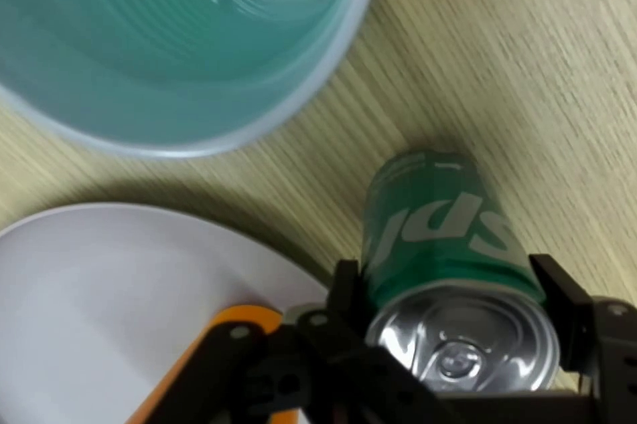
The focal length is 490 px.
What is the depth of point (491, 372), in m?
0.134
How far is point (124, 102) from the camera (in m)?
0.109
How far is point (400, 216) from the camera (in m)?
0.158
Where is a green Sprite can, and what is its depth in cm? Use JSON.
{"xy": [463, 326], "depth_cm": 12.9}
